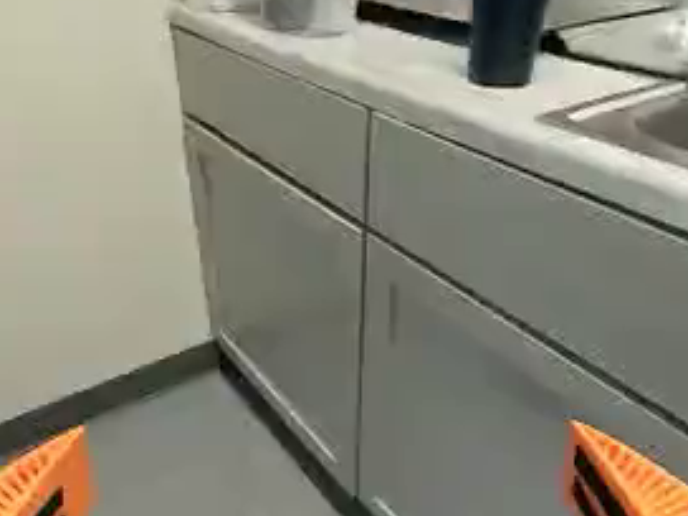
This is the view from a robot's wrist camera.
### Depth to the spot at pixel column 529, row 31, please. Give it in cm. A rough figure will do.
65 cm.

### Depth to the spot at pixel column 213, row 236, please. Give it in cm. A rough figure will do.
125 cm.

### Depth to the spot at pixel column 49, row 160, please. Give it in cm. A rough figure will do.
109 cm.

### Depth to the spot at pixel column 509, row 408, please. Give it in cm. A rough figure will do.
71 cm.

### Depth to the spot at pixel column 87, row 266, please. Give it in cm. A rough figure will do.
121 cm.

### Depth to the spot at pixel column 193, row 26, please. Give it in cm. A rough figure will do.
104 cm.

